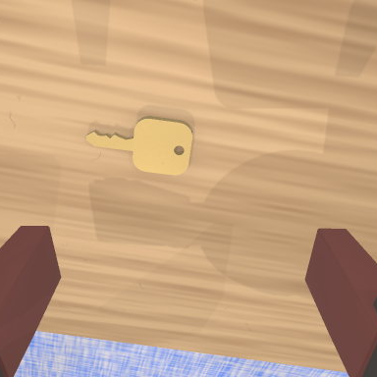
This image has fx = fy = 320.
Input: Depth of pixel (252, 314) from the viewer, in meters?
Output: 0.179m
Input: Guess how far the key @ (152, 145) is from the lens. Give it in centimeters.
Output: 12.5cm
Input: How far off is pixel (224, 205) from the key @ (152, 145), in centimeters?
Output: 4.2cm
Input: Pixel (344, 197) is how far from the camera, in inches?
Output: 5.5in
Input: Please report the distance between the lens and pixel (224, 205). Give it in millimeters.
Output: 143mm
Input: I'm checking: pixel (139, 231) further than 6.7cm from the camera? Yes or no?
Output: yes
